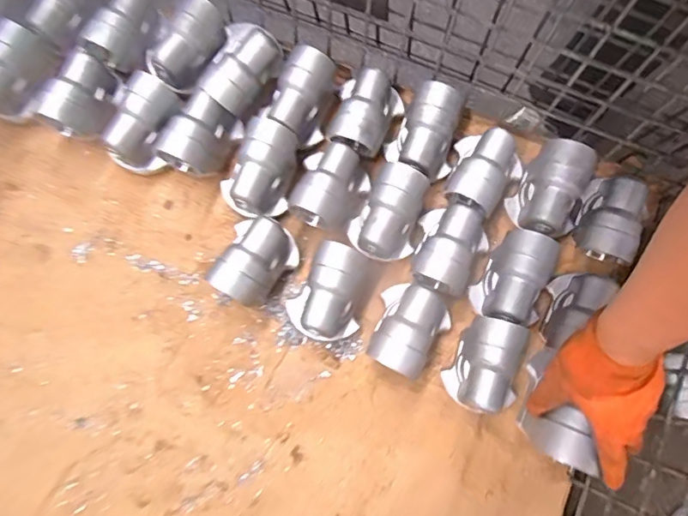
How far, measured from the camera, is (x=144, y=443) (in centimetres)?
68.8

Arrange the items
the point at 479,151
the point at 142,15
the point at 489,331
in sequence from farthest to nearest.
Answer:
the point at 142,15 → the point at 479,151 → the point at 489,331

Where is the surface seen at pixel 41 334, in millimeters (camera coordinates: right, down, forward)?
(-429, 109, 715)

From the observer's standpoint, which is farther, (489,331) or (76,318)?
(76,318)

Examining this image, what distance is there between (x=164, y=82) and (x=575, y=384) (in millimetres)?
663

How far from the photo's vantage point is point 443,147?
2.333 ft

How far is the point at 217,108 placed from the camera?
2.405ft

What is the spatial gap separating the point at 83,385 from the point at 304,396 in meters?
0.313

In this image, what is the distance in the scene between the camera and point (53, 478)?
68.2cm

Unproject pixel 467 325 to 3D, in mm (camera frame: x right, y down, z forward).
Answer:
(174, 95, 711)

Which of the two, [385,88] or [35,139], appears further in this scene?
[35,139]

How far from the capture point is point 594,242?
2.249 ft

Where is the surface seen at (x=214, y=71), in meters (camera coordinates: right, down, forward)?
(-0.184, -0.266, 0.719)

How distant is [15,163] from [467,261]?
2.271 ft

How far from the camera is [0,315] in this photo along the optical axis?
0.724 m

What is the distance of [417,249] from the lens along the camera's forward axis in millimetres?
714

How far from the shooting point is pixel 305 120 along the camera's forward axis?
735 millimetres

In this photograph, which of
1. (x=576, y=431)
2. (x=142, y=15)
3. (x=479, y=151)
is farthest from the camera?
(x=142, y=15)

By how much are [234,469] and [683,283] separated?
57.2 cm

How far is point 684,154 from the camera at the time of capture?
734 mm

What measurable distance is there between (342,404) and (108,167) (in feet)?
1.645

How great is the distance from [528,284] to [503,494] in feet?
0.950

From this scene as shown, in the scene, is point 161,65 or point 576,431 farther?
point 161,65
